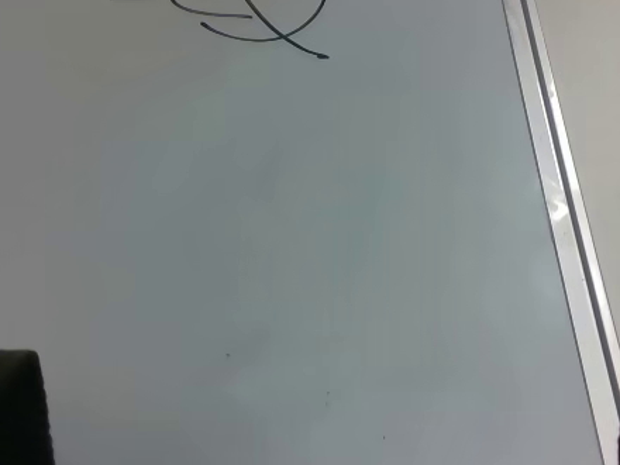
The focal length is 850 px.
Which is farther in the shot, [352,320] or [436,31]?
[436,31]

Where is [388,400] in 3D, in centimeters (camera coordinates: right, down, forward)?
(3.4, 7.3, 37.2)

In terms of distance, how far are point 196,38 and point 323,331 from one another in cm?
21.1

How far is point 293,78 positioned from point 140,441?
0.22 metres

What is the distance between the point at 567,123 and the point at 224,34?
8.05 inches

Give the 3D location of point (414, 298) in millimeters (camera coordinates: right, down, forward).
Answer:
(49, 31, 399)

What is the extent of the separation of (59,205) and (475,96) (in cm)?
23.1

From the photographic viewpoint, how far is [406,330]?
390 millimetres

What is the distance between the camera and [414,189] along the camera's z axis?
434 millimetres

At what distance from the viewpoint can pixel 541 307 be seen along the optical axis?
1.286 feet

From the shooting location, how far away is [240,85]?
19.04 inches

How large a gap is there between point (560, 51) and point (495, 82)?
1.78 inches

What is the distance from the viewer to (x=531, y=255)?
1.338 feet

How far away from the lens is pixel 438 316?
393 millimetres

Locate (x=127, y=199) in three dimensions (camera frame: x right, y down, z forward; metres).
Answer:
(-0.096, -0.017, 0.445)

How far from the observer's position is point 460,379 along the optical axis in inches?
14.75

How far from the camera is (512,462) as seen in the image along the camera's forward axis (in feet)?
1.16

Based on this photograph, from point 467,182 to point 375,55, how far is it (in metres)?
0.10

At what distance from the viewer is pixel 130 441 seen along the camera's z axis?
37.1cm
